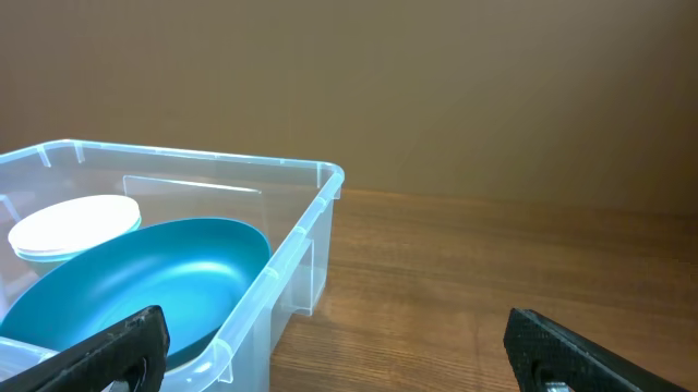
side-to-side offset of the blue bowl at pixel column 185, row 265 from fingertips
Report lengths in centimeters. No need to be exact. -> Left: 17 centimeters
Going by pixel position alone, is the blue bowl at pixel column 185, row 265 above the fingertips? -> Yes
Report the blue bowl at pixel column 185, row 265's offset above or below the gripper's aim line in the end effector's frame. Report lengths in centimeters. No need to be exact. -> Down: 15 centimeters
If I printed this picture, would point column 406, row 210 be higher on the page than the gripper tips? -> Yes
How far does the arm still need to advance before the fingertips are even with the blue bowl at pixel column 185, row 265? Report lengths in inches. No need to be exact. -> 9 inches
